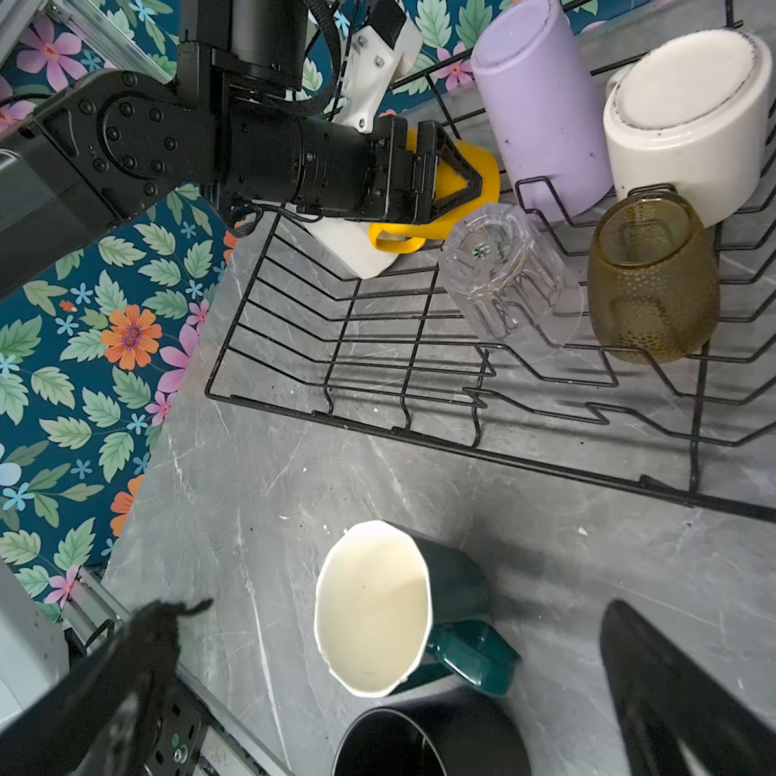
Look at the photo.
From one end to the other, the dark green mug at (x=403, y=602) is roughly 11 cm.
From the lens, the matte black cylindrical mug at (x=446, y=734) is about 22 cm away.
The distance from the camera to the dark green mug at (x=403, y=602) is 32 cm.
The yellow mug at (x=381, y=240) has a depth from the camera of 42 cm.
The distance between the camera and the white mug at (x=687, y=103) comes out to 25 cm.
